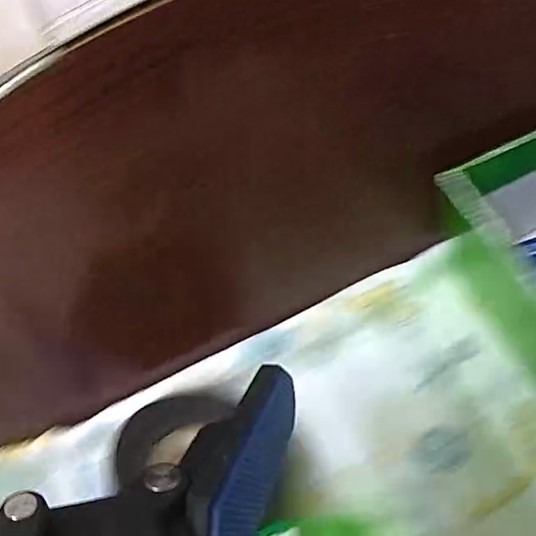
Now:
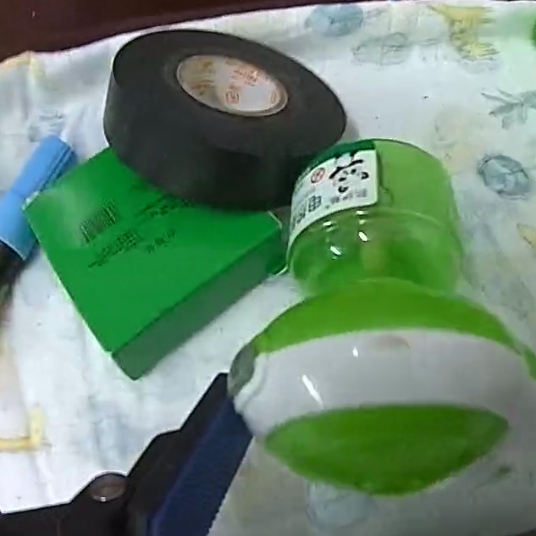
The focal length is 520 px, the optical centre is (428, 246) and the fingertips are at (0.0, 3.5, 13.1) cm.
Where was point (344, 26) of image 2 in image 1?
[275, 350]
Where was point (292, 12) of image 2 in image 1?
[231, 351]
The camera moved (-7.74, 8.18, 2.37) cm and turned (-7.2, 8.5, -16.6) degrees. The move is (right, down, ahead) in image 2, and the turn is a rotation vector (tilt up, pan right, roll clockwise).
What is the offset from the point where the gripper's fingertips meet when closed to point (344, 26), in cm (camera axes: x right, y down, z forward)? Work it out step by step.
Match in image 1: (275, 350)
Lens distortion: too large to triangulate
Estimated depth ≈ 19.6 cm
Right of the camera ≈ -3.4 cm
Down from the camera ≈ -8.9 cm
Offset = (right, down, depth) - fingertips = (-3.4, -8.9, 19.6) - (0.0, 3.5, 13.1) = (-3.4, -12.4, 6.5) cm
Between the fingers? no
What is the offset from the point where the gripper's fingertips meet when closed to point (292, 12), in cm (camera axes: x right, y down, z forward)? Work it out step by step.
Match in image 1: (231, 351)
Lens distortion: too large to triangulate
Estimated depth ≈ 18.6 cm
Right of the camera ≈ -5.4 cm
Down from the camera ≈ -9.2 cm
Offset = (right, down, depth) - fingertips = (-5.4, -9.2, 18.6) - (0.0, 3.5, 13.1) = (-5.4, -12.7, 5.5) cm
Between the fingers? no
